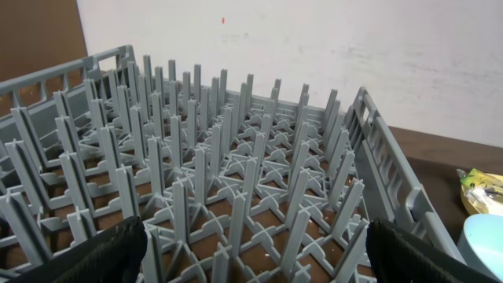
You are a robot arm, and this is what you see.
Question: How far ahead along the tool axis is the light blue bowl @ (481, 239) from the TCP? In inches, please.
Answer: 5.9 in.

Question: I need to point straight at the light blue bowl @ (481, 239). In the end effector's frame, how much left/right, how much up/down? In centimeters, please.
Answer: Right: 27.1 cm, then down: 16.3 cm.

